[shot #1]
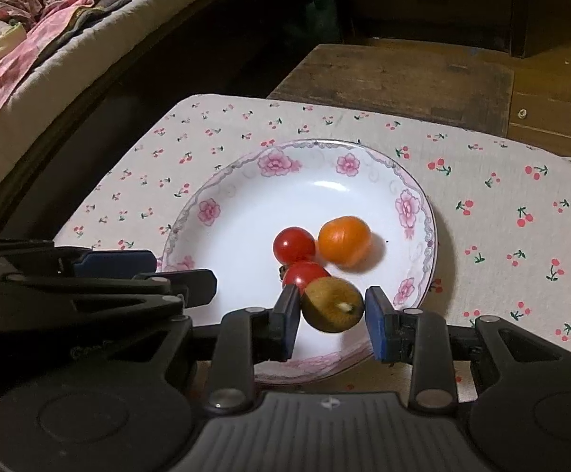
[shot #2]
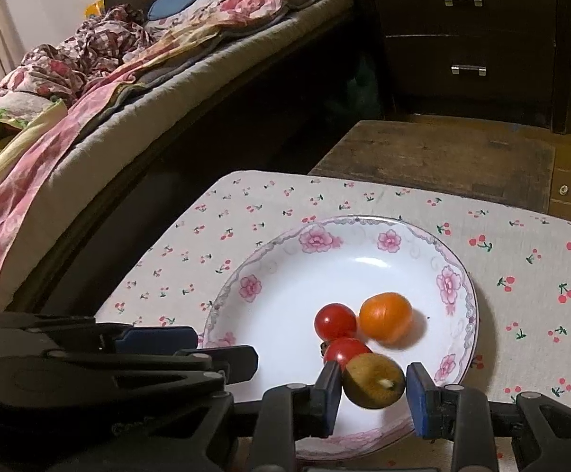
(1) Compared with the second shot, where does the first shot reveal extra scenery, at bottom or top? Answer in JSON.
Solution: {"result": "bottom"}
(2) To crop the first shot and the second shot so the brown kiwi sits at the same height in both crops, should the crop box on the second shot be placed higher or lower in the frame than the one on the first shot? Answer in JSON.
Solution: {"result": "lower"}
